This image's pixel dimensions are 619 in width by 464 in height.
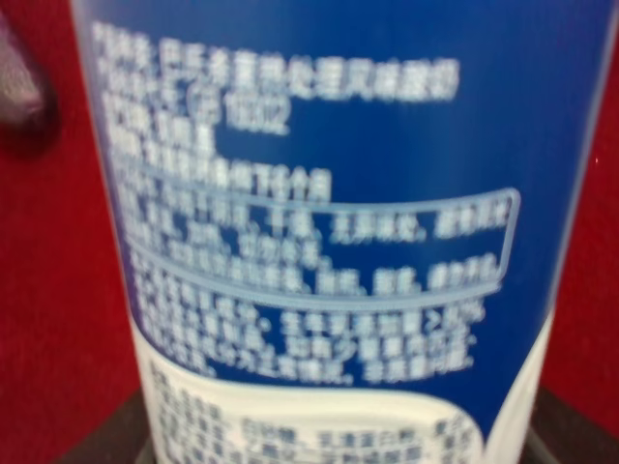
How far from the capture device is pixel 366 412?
61mm

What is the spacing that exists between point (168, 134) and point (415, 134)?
2.3 centimetres

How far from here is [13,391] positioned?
0.373m

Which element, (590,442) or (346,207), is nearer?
(346,207)

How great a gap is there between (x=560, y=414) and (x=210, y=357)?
0.048 meters

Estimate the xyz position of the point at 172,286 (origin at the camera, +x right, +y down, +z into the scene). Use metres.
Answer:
(-0.014, 0.006, 0.061)

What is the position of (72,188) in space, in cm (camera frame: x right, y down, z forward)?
(-15.8, -2.9, 39.0)

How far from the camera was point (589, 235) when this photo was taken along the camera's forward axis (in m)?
0.323

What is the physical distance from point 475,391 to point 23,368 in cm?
37.3

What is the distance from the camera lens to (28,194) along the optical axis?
1.297 ft

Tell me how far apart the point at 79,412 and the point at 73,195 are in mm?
137

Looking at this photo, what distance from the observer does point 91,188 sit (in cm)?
38.7

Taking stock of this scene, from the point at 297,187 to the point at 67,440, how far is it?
1.200 feet

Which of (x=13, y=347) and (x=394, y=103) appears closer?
(x=394, y=103)

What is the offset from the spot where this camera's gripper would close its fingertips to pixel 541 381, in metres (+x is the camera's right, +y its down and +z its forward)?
(0.118, 0.051, 0.198)

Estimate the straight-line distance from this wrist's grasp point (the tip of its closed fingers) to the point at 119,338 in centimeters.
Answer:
27.7

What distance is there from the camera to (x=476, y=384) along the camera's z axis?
66 millimetres

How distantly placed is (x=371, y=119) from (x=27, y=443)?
0.388 metres

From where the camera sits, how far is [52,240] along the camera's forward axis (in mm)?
386

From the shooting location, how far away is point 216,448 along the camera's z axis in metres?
0.066

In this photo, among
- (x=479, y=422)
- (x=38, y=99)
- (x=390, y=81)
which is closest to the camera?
(x=390, y=81)

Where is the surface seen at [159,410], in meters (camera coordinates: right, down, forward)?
(-0.018, 0.021, 0.071)

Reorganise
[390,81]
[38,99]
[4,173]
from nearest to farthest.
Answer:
[390,81], [38,99], [4,173]

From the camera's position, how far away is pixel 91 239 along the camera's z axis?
0.381m

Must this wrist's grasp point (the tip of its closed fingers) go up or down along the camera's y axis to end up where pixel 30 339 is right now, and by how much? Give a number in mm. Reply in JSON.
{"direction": "down", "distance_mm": 39}

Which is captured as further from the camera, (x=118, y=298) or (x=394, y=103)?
(x=118, y=298)

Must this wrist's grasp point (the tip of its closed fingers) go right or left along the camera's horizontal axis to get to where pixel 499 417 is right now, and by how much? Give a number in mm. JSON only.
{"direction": "right", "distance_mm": 19}
